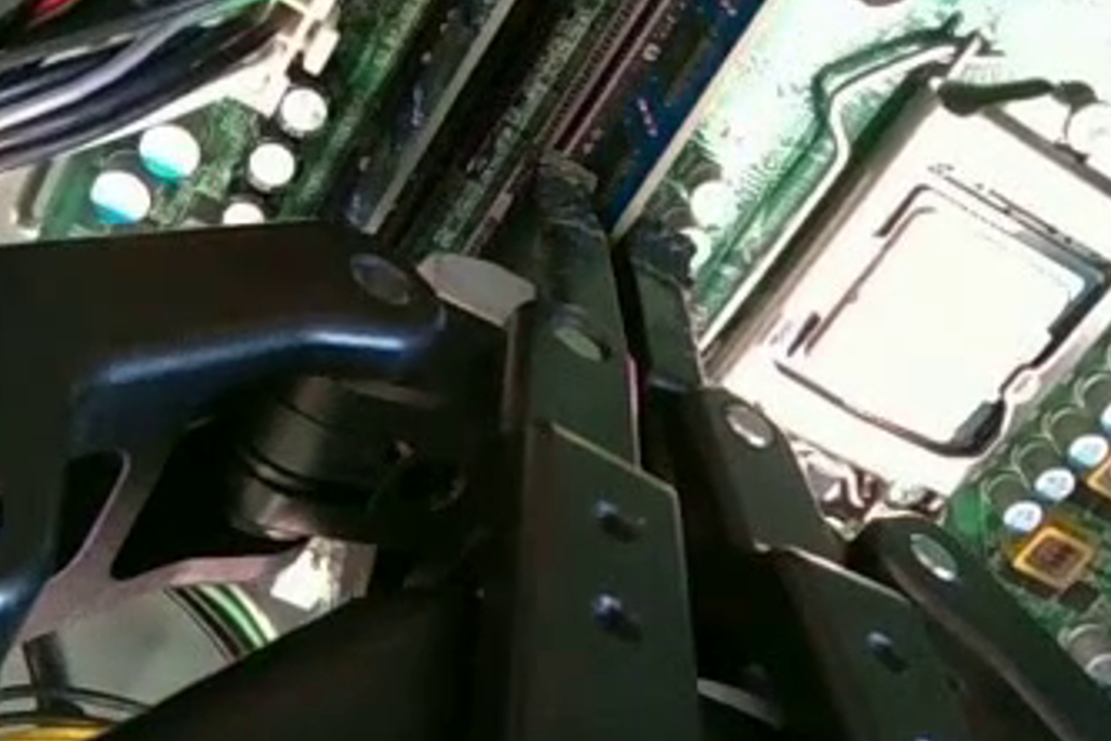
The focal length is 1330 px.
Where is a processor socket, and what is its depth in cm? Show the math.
Position in the image: (962, 265)
Opposite edges: (815, 444), (1063, 151)
Size in pixels = sqrt((1063 - 815)^2 + (444 - 151)^2) = 384 px
Physical size ≈ 5.4 cm
Distance from the camera = focal length * physical size / size in pixels = 1330 * 5.4 / 384 = 18.7 cm
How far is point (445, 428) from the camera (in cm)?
11.2
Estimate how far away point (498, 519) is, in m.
0.10
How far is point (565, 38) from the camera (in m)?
0.17
